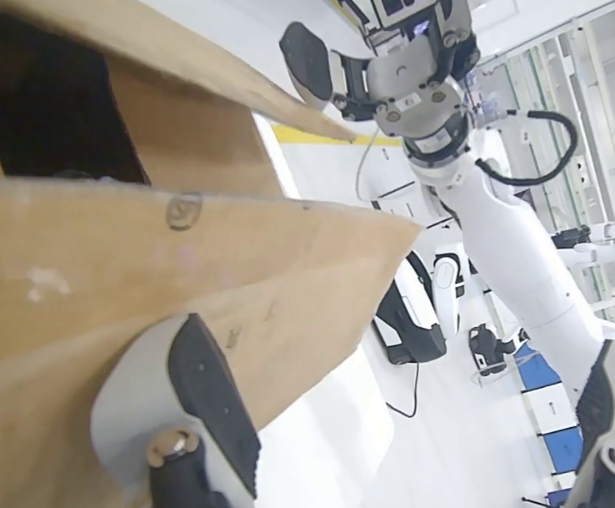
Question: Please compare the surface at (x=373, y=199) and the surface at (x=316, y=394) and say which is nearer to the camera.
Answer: the surface at (x=316, y=394)

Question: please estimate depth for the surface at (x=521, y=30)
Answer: about 5.52 m

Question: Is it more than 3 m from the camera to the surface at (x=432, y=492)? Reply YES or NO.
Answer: NO

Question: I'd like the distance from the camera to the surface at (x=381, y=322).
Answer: about 2.31 m

